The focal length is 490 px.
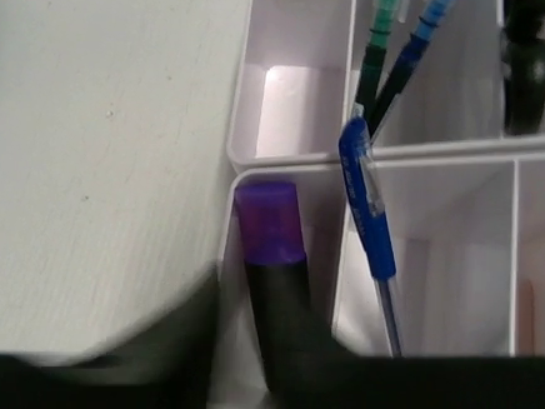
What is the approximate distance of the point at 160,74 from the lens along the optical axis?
0.30m

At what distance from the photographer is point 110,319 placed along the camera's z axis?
0.26 m

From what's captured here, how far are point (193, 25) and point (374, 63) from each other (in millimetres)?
143

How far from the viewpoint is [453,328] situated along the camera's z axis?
198 mm

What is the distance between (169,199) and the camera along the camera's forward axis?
0.28 meters

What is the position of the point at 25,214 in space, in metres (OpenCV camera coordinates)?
(-0.144, 0.006, 0.283)

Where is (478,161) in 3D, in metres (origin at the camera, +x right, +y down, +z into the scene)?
(0.067, -0.014, 0.161)

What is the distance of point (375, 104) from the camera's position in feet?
0.77

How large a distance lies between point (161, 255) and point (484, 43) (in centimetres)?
18.7

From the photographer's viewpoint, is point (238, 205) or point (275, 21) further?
point (275, 21)

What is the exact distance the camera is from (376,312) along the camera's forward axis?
247mm

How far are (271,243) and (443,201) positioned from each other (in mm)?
71

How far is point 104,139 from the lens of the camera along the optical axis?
0.29m

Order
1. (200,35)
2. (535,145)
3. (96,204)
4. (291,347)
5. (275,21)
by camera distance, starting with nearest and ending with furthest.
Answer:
(291,347)
(535,145)
(275,21)
(96,204)
(200,35)

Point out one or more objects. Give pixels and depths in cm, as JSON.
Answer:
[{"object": "black scissors", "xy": [526, 11], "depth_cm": 14.3}, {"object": "purple marker", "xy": [276, 249], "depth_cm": 19.2}]

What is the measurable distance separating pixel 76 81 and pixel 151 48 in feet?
0.17

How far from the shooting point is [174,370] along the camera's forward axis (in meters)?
0.07

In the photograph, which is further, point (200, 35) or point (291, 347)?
point (200, 35)
